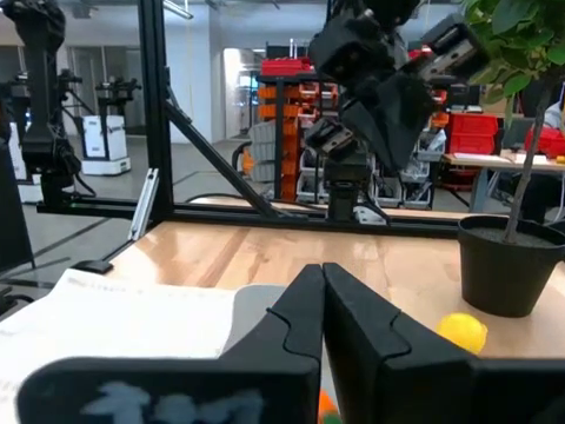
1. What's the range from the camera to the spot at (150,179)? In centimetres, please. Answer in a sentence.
The range from the camera to the spot at (150,179) is 70.1 centimetres.
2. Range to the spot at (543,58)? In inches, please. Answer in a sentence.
The camera is separated from the spot at (543,58) by 13.6 inches.
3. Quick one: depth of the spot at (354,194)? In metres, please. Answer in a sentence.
The camera sees the spot at (354,194) at a depth of 0.705 metres.
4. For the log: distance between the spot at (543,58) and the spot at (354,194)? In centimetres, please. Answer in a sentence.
The vector from the spot at (543,58) to the spot at (354,194) has a length of 39.0 centimetres.
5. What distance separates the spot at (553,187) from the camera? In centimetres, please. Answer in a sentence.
The range from the camera to the spot at (553,187) is 235.6 centimetres.
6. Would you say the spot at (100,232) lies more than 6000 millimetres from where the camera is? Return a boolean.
False
